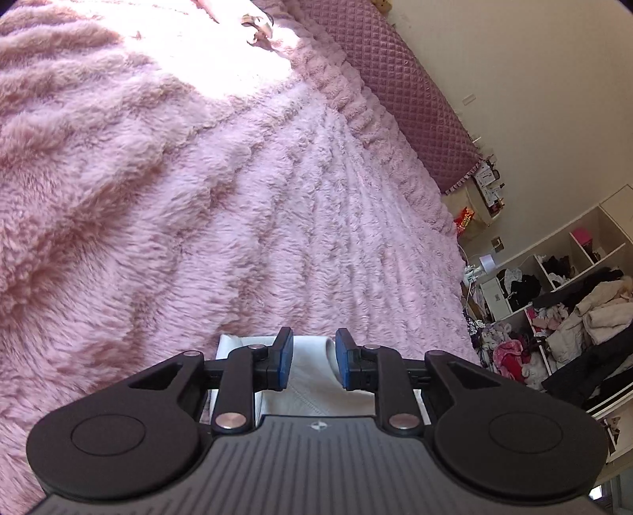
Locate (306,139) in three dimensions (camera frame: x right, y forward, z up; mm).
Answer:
(-26, 581, 262)

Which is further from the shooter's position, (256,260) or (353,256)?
(353,256)

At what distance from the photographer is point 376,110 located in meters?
1.364

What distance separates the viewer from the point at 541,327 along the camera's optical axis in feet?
6.150

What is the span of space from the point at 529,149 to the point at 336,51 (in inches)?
64.66

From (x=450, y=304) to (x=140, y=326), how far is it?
0.980 meters

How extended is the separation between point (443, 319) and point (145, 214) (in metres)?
0.800

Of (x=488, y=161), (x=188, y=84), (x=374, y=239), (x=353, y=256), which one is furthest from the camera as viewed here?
(x=488, y=161)

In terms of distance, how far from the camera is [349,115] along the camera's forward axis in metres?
1.136

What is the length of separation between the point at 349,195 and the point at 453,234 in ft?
3.417

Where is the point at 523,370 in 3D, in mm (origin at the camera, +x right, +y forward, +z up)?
(1577, 1785, -810)

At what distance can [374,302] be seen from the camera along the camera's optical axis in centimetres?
46.8

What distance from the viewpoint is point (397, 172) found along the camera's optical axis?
1.290m

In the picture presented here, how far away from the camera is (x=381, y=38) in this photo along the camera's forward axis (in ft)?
4.191

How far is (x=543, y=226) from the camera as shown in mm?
2151

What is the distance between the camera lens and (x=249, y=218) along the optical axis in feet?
0.985

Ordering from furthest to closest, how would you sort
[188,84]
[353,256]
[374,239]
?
[374,239] → [353,256] → [188,84]

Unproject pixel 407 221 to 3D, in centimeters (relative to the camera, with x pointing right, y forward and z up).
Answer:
(32.0, 103.7, 15.7)

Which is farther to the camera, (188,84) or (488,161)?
(488,161)

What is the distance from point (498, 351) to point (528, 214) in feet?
3.984

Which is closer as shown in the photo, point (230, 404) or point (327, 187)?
point (230, 404)

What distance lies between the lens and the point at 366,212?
66.8 centimetres

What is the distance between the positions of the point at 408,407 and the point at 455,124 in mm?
1954
